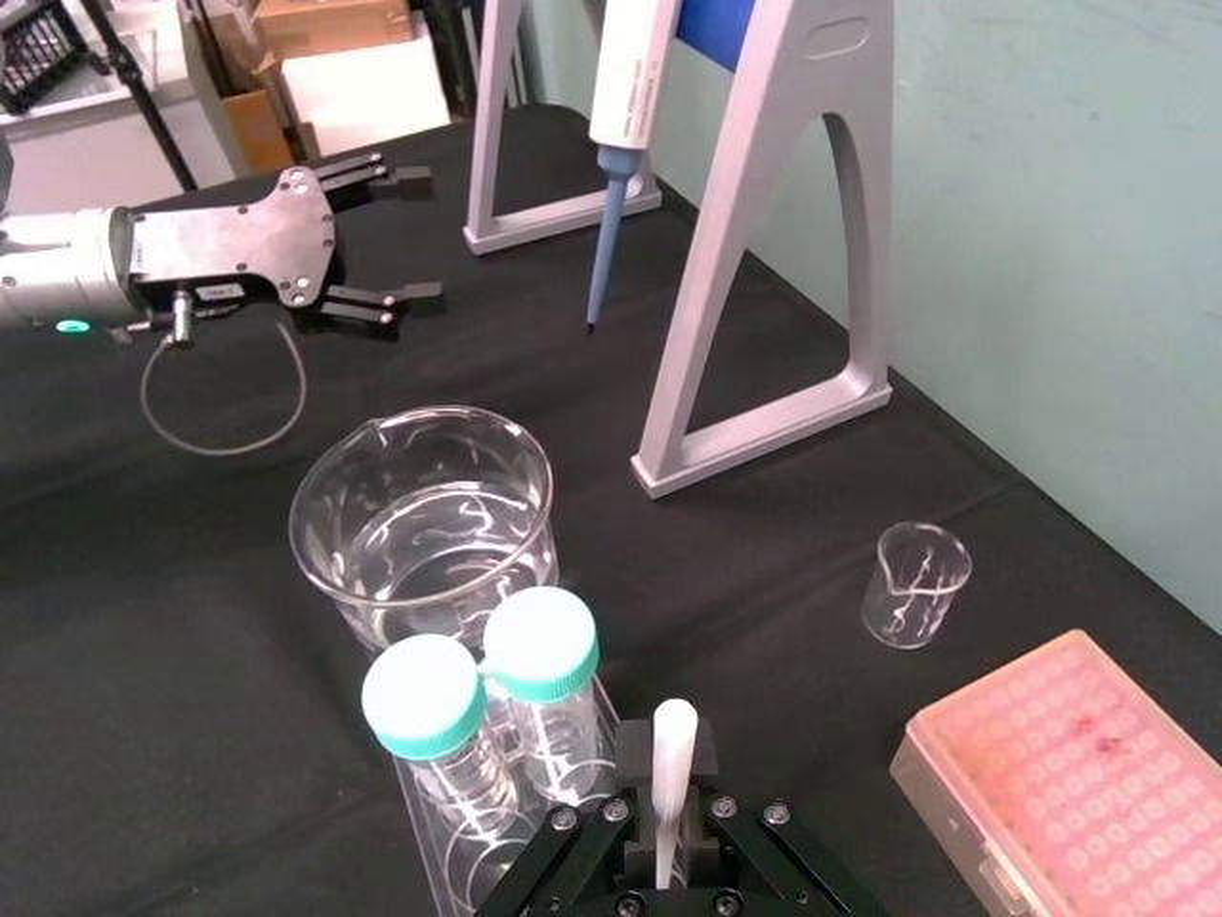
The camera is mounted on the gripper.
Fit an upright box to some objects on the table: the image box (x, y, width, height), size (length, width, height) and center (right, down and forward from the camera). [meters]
1. small glass beaker: [861, 522, 111, 128]; [0.042, 0.039, 0.048]; [0.137, 0.060, 0.338] m

